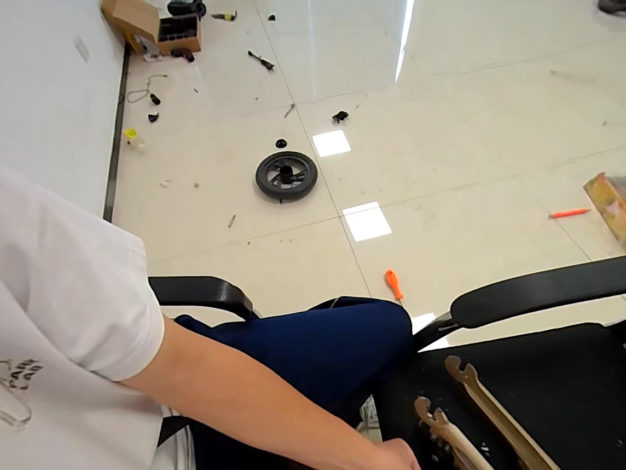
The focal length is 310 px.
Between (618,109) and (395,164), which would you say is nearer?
(395,164)

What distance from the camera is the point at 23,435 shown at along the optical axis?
19.2 cm

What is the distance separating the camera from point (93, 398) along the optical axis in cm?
27.0

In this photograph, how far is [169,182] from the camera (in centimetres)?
141.6

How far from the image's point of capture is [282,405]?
1.087 feet

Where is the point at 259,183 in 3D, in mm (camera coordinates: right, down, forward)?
(-231, -224, 1345)

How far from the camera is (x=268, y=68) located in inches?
79.11

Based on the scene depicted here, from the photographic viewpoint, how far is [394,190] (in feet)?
4.422

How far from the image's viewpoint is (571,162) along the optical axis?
1.396 m

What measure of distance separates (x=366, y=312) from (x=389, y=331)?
4.8 cm

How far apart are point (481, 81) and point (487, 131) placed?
46.0cm

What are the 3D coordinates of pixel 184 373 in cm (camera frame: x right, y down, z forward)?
(-12.4, 13.3, 29.7)

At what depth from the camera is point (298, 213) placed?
131.9cm

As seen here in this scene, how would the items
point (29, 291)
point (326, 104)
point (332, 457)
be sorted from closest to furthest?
point (29, 291) → point (332, 457) → point (326, 104)

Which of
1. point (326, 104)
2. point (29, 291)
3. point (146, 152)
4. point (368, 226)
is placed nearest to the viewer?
point (29, 291)

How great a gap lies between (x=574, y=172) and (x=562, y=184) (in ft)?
0.327

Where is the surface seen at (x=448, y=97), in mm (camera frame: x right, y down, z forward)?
(711, -720, 1630)

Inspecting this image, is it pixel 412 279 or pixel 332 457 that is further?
pixel 412 279

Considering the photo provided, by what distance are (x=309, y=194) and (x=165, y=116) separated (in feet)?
3.169

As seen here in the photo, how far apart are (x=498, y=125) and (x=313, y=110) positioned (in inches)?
39.61

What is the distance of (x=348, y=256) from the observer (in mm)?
1113

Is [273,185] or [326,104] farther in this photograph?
[326,104]

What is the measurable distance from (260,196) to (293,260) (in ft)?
1.178
